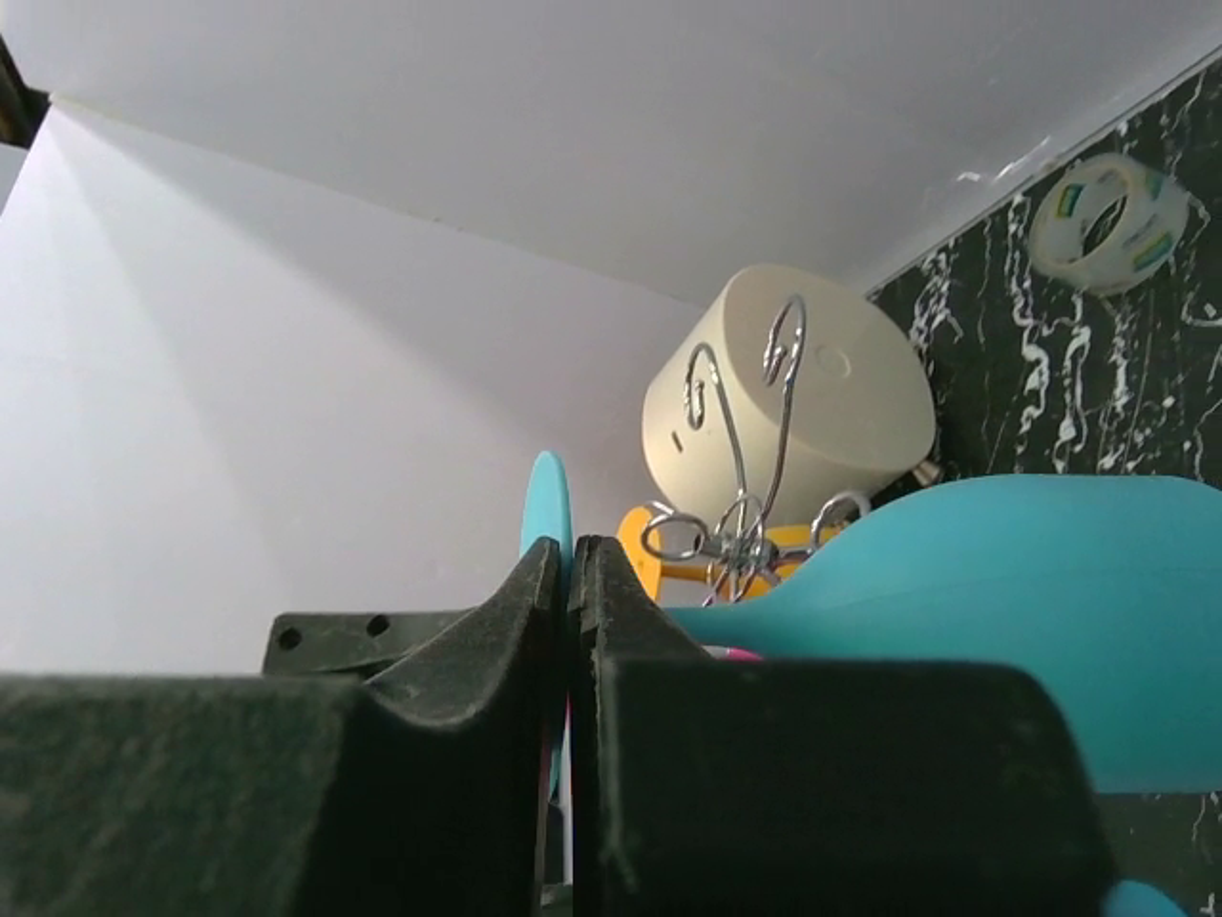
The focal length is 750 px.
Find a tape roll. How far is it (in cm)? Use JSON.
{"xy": [1104, 186], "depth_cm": 57.9}
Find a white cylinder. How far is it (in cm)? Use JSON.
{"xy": [863, 405], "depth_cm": 68.0}
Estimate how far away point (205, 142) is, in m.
0.852
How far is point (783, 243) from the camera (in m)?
0.891
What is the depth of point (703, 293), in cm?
101.6
